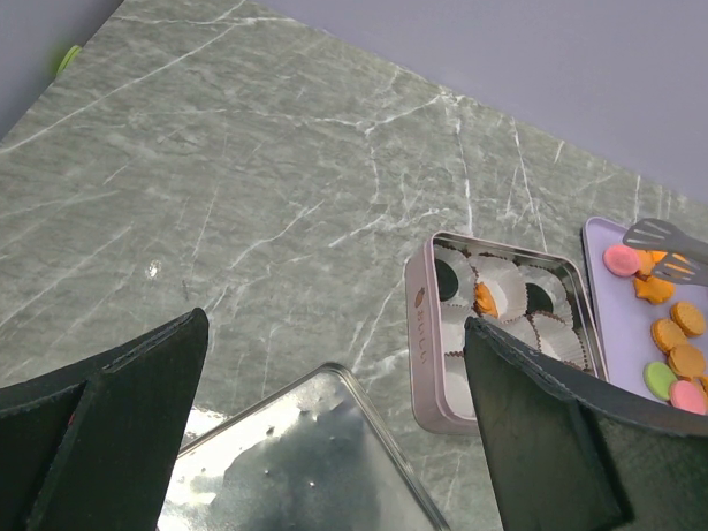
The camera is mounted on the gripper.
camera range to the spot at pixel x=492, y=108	67.7 cm.
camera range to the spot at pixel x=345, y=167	51.9 cm.
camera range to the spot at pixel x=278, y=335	39.7 cm.
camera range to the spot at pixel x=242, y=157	47.6 cm.
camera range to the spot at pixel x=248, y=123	50.1 cm.
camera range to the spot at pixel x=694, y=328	57.2 cm.
